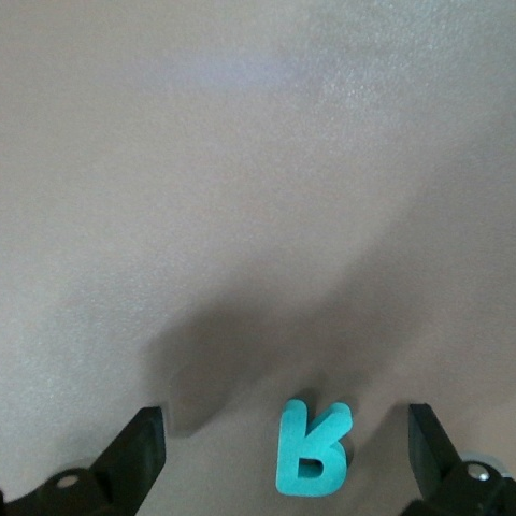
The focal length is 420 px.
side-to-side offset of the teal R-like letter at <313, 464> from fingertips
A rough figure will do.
1 centimetre right, more or less.

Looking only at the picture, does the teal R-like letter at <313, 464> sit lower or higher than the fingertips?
In the picture, the teal R-like letter at <313, 464> appears lower than the fingertips.

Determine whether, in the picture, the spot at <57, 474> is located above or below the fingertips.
The spot at <57, 474> appears below the fingertips in the picture.

